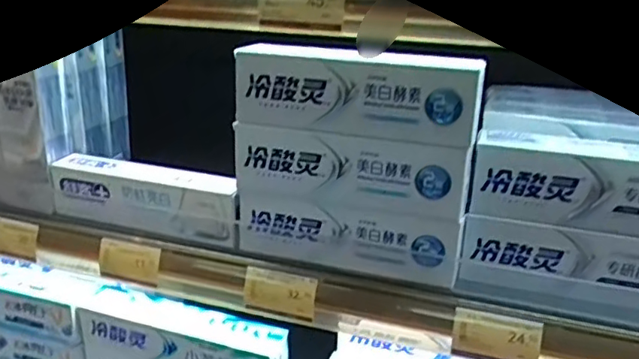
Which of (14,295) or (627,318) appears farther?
(14,295)

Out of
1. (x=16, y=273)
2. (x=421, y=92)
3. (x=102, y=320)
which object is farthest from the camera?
(x=16, y=273)

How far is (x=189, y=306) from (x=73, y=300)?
13.5cm

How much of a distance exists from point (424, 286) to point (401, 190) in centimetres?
8.5

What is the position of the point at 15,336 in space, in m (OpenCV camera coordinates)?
(-0.354, 0.182, 0.677)

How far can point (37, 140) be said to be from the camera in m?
0.571

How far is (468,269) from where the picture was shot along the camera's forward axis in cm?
47.6

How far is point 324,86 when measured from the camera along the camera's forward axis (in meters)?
0.451

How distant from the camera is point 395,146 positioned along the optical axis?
17.50 inches

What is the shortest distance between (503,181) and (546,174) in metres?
0.032

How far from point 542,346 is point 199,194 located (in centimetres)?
31.2

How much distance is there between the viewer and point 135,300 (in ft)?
2.091

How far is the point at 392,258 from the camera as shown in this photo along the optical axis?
0.482 meters

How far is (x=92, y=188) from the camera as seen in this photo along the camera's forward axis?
57.0 centimetres

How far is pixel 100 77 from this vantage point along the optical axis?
0.614 m

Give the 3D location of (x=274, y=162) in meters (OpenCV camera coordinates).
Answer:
(-0.037, -0.014, 0.487)

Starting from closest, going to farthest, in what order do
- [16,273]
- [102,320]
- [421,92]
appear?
1. [421,92]
2. [102,320]
3. [16,273]

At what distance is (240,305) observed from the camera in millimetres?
524

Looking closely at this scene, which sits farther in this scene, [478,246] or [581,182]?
[478,246]

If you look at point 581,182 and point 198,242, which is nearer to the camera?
point 581,182

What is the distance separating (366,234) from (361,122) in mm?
97

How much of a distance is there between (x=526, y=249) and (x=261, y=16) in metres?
0.276

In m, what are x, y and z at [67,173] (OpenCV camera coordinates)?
(-0.250, -0.006, 0.577)
